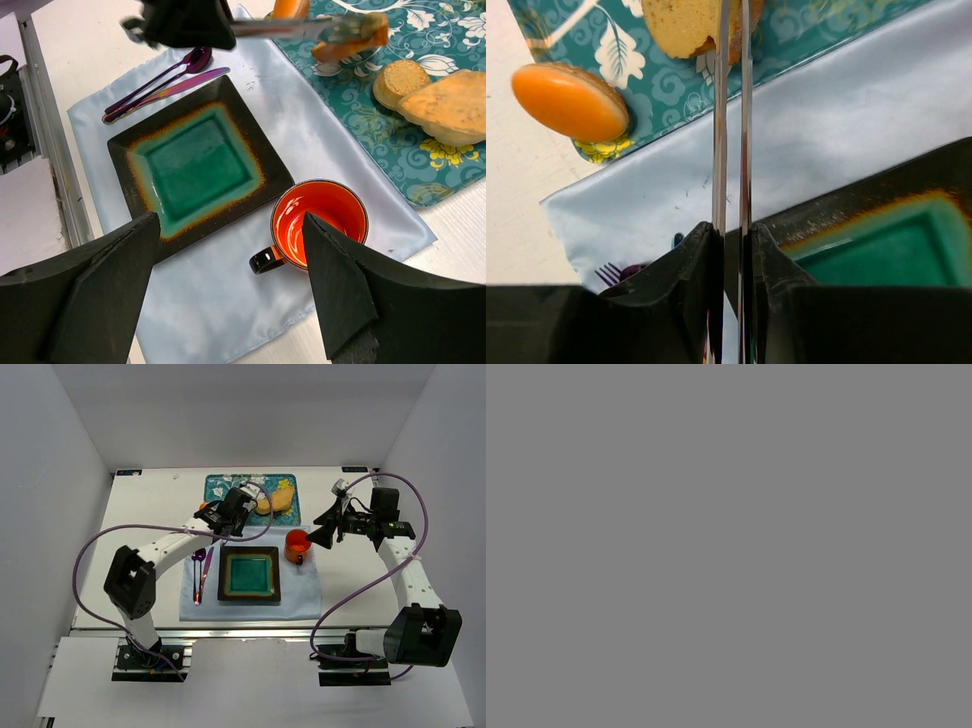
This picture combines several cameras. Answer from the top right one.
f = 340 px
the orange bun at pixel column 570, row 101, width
2.0 in.
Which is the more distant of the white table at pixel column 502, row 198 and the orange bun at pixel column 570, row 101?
The white table.
